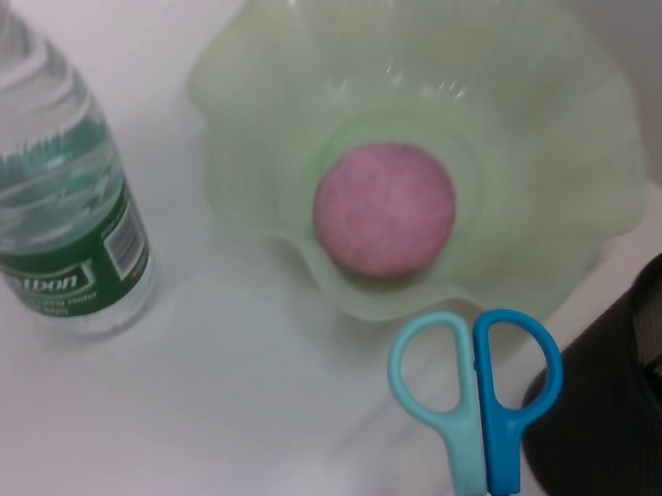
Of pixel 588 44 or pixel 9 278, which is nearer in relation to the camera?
pixel 9 278

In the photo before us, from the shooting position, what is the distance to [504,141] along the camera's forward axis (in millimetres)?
349

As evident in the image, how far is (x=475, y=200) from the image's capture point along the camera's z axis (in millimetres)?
336

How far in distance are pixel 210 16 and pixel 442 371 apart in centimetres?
26.3

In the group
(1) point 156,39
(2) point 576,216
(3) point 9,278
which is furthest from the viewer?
(1) point 156,39

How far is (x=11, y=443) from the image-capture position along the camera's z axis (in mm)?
261

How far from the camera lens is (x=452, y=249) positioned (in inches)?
12.68

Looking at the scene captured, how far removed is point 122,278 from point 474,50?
0.23 meters

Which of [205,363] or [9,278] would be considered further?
[205,363]

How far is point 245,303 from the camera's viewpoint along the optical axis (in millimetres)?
300

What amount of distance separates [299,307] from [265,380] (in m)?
0.04

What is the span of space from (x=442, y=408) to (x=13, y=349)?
0.19 meters

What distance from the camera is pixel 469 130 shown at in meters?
0.36

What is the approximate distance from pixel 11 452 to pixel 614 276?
0.29m

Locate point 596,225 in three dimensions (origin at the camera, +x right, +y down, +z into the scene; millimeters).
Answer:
(116, -11, 284)

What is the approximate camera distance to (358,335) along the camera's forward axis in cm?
29.7

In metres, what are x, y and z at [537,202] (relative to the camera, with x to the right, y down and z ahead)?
(0.102, -0.024, 0.321)

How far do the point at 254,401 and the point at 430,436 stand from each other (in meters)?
0.08

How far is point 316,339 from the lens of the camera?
11.58 inches

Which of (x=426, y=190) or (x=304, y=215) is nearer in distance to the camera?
(x=426, y=190)

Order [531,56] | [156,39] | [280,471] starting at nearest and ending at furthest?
[280,471] < [531,56] < [156,39]

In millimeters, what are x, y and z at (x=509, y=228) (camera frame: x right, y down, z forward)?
(88, -11, 322)

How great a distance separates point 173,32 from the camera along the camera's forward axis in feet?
1.27
